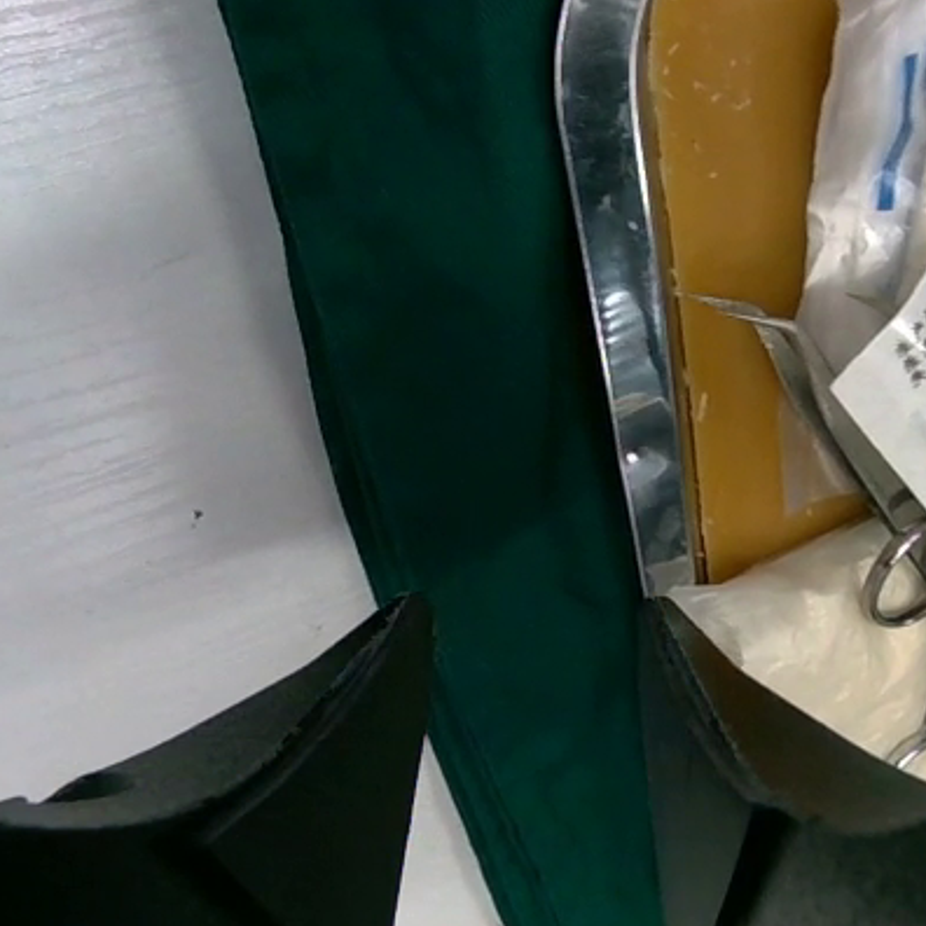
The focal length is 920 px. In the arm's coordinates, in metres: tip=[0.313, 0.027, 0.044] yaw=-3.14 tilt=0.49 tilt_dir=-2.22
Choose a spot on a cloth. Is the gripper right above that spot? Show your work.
Cloth: at (394, 59)
Going straight down, the gripper lands at: (503, 543)
Offset right in the image ≈ -0.013 m
Offset up in the image ≈ 0.080 m
Image right, in the arm's axes = (cos(yaw), sin(yaw)) = (cos(-3.14), sin(-3.14)) = (-1.000, -0.002)
Image up, in the arm's axes = (-sin(yaw), cos(yaw)) = (0.002, -1.000)
Move = offset right × image right + offset up × image up = -0.013 × (-1.000, -0.002) + 0.080 × (0.002, -1.000) = (0.013, -0.080) m
New position = tip + move = (0.313, 0.027) + (0.013, -0.080) = (0.326, -0.053) m
Length of the move = √(0.013² + (-0.080)²) = 0.081 m
Lined up (within 0.02 m)? 0.081 ≥ 0.02, so no
